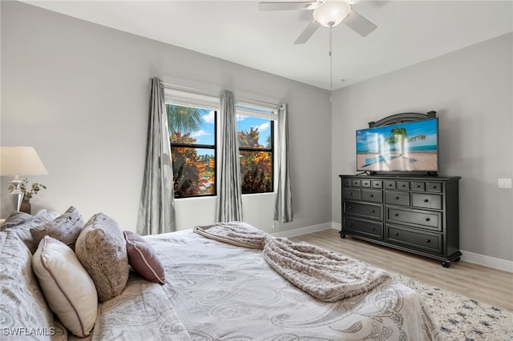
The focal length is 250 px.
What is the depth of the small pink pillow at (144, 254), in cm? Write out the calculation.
Edges: (126, 230), (157, 283)
True size ≈ 31.8 cm
Size in the image = √((157 - 126)² + (283 - 230)²) = 61 px
Depth = focal length · true size / size in the image = 250 · 31.8 / 61 = 130.3 cm
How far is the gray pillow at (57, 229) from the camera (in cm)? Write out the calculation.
Edges: (30, 229), (82, 229)
True size ≈ 27.0 cm
Size in the image = 82 - 30 = 52 px
Depth = focal length · true size / size in the image = 250 · 27.0 / 52 = 129.8 cm
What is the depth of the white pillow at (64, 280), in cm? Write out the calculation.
Edges: (39, 244), (93, 327)
True size ≈ 37.8 cm
Size in the image = √((93 - 39)² + (327 - 244)²) = 99 px
Depth = focal length · true size / size in the image = 250 · 37.8 / 99 = 95.5 cm
